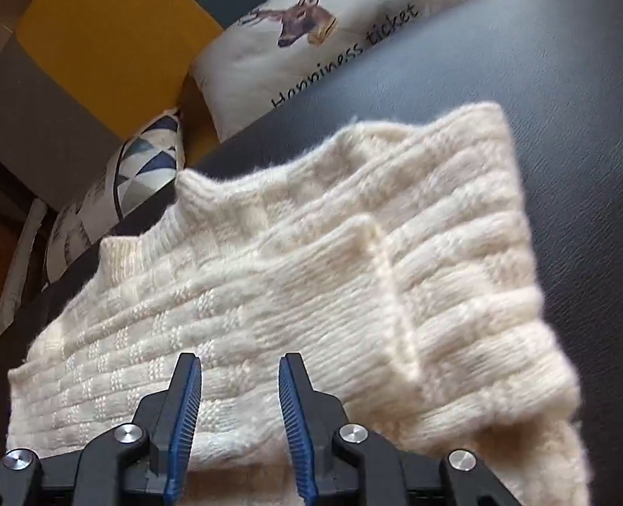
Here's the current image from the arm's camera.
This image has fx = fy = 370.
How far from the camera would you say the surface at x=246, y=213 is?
22.1 centimetres
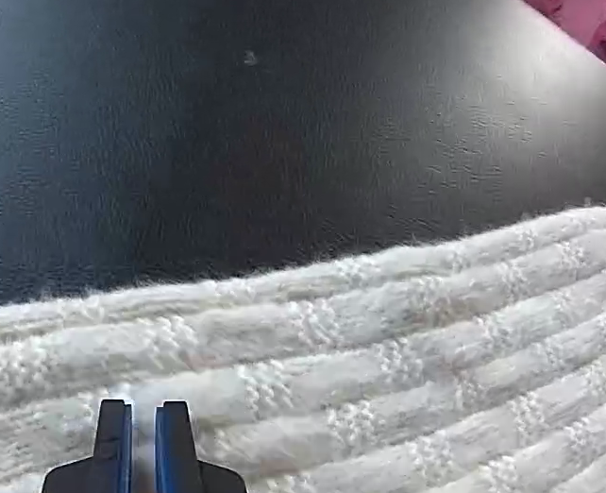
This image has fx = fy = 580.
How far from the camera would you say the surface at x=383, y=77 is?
23.8 centimetres
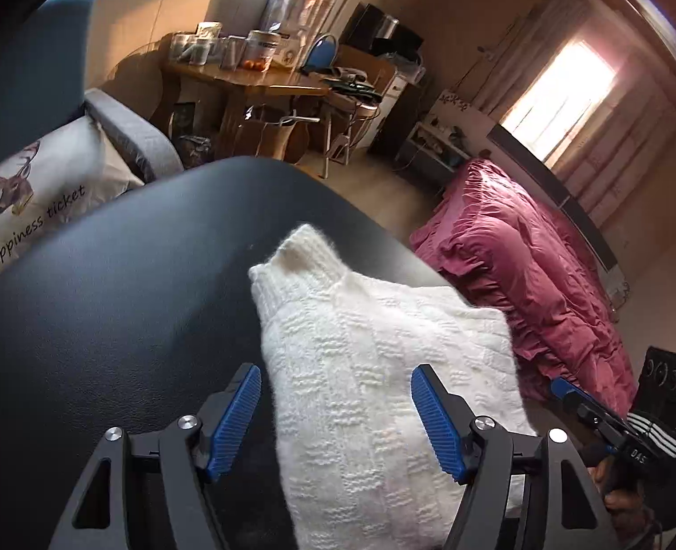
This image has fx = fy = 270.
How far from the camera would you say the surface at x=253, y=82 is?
65.2 centimetres
